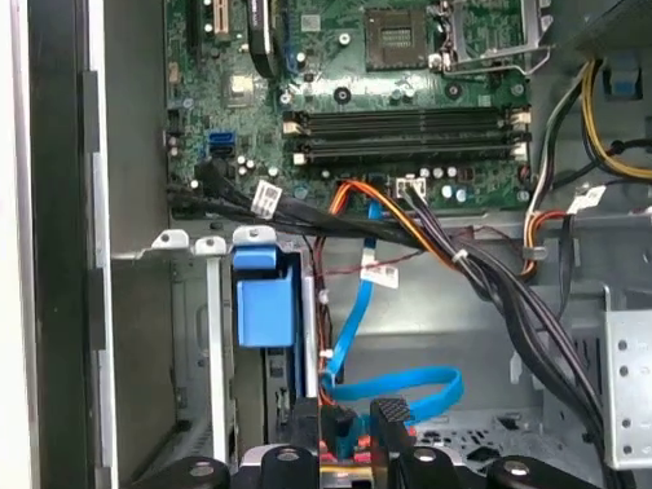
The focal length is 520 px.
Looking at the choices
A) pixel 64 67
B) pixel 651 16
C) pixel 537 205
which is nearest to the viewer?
pixel 64 67

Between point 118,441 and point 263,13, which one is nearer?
point 118,441

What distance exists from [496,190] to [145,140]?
22.6cm

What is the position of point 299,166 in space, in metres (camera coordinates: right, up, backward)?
(-0.018, 0.053, -0.343)

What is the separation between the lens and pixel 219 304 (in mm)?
209

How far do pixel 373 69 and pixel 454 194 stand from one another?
101 mm

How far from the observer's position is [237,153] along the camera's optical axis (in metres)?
0.344

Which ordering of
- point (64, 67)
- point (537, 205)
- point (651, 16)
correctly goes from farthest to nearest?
point (537, 205), point (651, 16), point (64, 67)

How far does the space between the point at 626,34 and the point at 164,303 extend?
32.5cm

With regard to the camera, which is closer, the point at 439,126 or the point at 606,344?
the point at 606,344

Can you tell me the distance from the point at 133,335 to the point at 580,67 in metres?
0.330

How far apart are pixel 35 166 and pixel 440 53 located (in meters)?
0.261

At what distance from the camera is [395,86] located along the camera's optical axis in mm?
344

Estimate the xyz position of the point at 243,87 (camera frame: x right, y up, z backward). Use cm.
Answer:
(-5.6, 10.7, -34.5)

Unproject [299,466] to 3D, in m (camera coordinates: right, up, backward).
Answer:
(-0.005, -0.046, -0.107)

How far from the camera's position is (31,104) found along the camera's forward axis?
7.40 inches

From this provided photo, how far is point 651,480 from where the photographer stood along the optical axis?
9.00 inches

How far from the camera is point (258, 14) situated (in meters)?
0.275

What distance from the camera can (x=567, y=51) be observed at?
313 millimetres

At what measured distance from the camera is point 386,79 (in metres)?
0.345

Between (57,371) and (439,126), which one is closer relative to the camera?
(57,371)

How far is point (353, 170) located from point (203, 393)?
0.187m

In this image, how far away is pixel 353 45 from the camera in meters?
0.344
